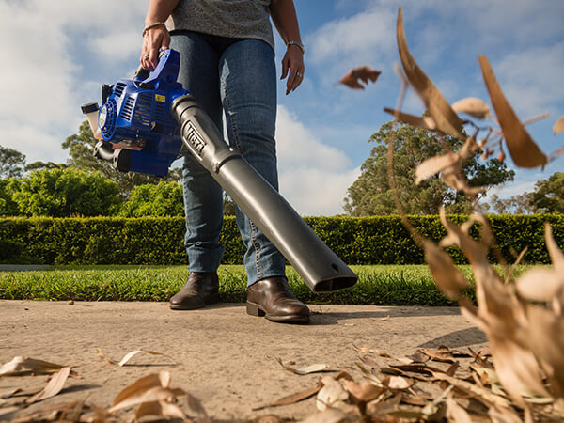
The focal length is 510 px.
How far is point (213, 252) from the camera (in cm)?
179.9
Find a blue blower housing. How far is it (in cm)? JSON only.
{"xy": [142, 119], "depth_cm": 150.5}
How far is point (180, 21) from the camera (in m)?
1.710
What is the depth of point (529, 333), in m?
0.613
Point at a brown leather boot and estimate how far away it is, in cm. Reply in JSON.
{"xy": [275, 302], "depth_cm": 143.2}
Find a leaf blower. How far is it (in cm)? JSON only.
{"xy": [185, 126], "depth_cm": 132.8}
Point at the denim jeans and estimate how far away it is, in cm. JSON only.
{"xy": [247, 133], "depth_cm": 158.5}
